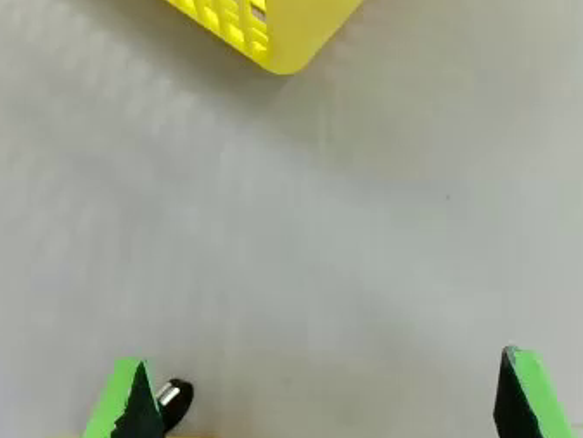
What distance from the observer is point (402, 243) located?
25.6 centimetres

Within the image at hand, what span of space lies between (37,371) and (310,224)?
13.8 centimetres

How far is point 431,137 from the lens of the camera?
0.259 metres

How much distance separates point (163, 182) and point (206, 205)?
0.070 ft

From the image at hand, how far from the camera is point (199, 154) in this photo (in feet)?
0.869

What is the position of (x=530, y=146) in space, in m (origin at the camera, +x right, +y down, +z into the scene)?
(0.102, -0.030, 0.255)

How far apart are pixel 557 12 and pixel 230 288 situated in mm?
190

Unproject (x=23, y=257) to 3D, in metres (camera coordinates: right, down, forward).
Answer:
(-0.120, 0.018, 0.265)

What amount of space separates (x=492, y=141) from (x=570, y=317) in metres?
0.083

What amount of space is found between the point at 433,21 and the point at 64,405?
0.768ft

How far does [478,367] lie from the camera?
25.0cm

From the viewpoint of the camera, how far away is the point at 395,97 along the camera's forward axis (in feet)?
0.857

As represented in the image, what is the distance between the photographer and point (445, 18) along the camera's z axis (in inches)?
10.30

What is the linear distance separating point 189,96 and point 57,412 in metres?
0.152

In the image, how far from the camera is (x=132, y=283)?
262mm

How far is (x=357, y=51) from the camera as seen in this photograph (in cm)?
26.4

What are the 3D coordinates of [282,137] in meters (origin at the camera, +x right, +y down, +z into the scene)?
(-0.004, -0.034, 0.263)

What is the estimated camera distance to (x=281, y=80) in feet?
0.870
